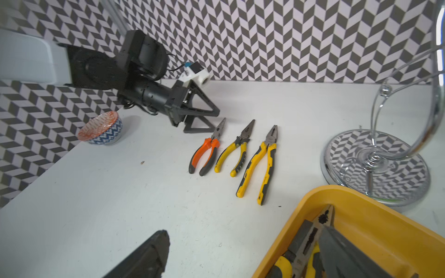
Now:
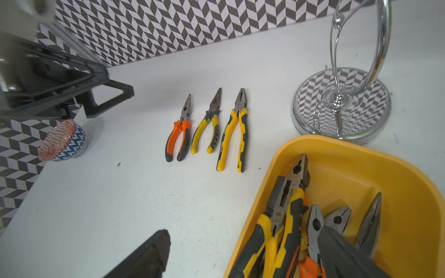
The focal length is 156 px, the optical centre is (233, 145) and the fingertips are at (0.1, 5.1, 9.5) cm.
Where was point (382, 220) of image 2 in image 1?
out of view
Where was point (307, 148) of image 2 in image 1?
[337, 199]
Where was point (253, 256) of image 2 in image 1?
out of view
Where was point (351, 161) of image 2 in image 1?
[387, 228]
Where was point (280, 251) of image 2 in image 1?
out of view
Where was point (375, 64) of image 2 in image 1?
[423, 137]
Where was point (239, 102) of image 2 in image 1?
[271, 137]
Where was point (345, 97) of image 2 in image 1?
[381, 160]
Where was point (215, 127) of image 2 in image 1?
[242, 154]
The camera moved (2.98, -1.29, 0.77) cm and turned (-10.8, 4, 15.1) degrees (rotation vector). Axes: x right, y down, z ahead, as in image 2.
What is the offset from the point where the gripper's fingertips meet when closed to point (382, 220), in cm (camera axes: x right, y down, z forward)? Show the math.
Match in image 1: out of view, so can't triangulate
Depth by eye: about 18.4 cm
Right of the camera: about 17.6 cm
Down from the camera: about 8.4 cm
From the fingertips = (right, down, depth) - fingertips = (17.6, 8.4, 18.4) - (0.1, 5.1, 9.5) = (17.5, 3.3, 8.9) cm
Between the fingers? no
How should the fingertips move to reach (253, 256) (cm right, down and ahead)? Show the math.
Match in image 1: out of view, so can't triangulate
Depth by eye: about 15.8 cm
Right of the camera: about 1.9 cm
Down from the camera: about 10.6 cm
From the fingertips = (right, down, depth) - fingertips = (1.9, 10.6, 15.8) - (0.1, 5.1, 9.5) = (1.8, 5.5, 6.3) cm
Between the fingers? no
